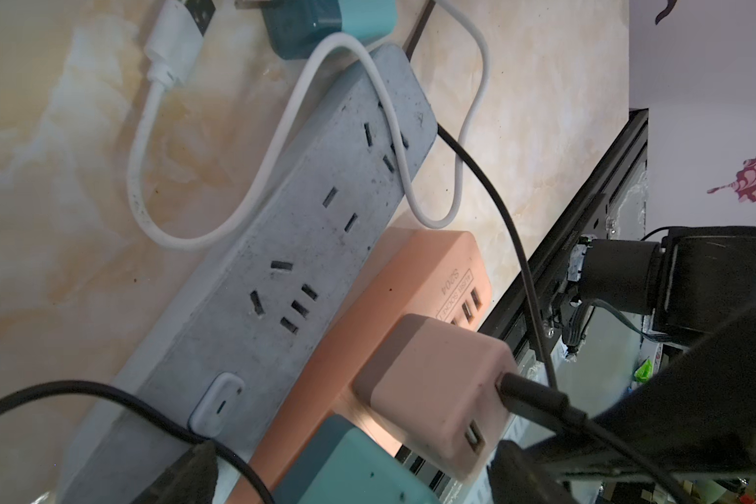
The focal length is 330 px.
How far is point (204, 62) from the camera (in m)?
0.107
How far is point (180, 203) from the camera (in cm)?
10.7
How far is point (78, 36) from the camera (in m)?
0.087
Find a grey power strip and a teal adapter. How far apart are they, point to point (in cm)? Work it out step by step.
Grey power strip: at (245, 321), depth ≈ 9.8 cm
Teal adapter: at (301, 17), depth ≈ 10.8 cm
Difference across the image ≈ 9.3 cm
Depth difference = 10.8 - 9.8 = 1.0 cm
Total distance = √(difference across the image² + depth difference²) = √(9.3² + 1.0²) = 9.4 cm
